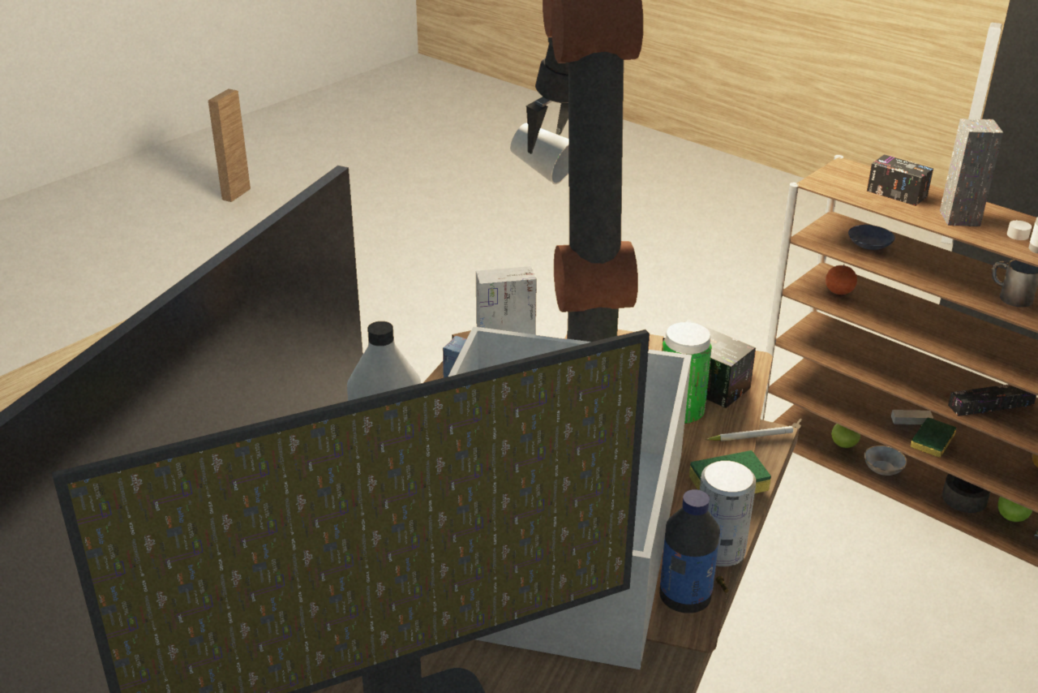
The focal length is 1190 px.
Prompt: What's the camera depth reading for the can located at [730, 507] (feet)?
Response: 4.7

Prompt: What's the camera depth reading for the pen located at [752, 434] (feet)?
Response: 5.6

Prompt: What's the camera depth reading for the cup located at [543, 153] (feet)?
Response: 6.9

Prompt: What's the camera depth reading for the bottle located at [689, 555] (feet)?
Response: 4.5

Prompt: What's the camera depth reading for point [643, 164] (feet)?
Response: 15.3

